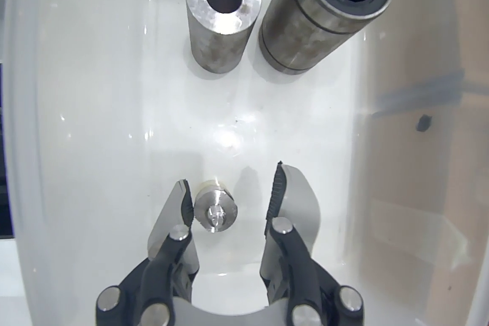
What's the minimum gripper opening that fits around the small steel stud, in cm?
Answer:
around 2.7 centimetres
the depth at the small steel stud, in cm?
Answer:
around 11.1 centimetres
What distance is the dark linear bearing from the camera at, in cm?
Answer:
around 8.4 centimetres
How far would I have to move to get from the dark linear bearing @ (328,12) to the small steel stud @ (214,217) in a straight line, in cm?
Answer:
around 11.2 centimetres
